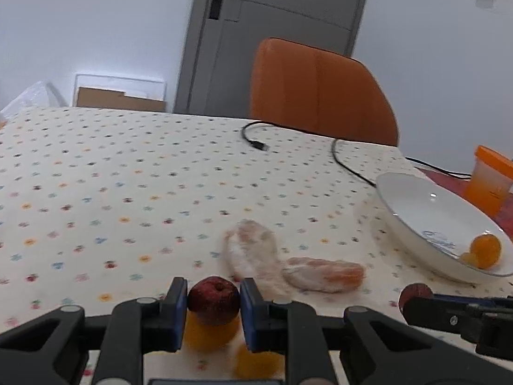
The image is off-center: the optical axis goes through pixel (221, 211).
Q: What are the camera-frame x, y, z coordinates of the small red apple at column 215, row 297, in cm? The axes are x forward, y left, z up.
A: 13.7, 0.1, -3.8
